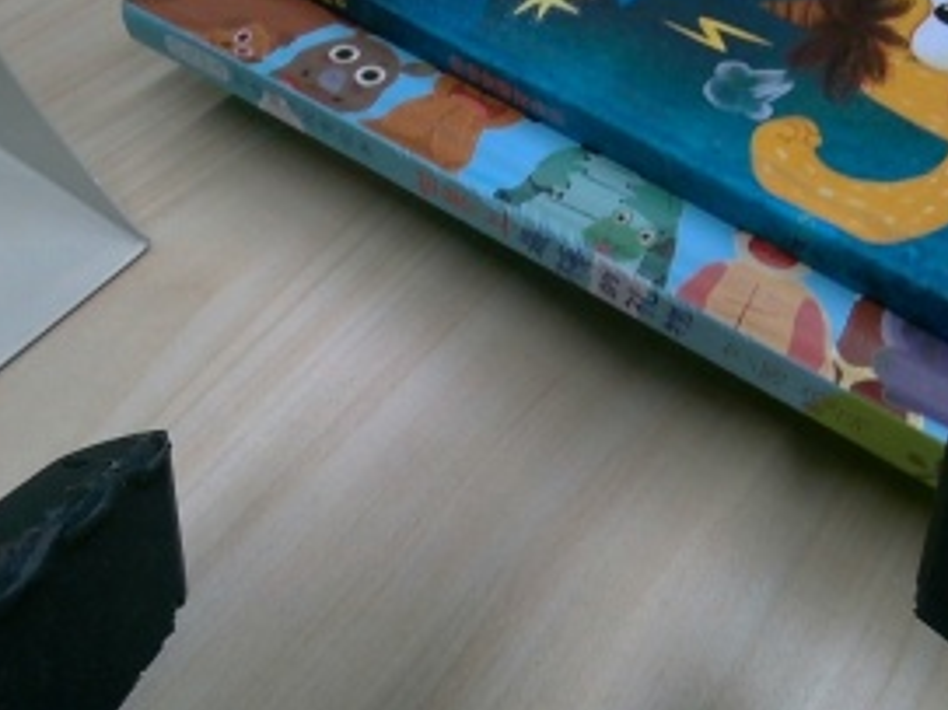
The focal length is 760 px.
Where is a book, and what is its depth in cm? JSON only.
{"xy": [753, 309], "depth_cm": 12.5}
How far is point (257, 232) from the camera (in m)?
0.18
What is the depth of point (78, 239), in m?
0.17
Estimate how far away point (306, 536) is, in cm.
14.1
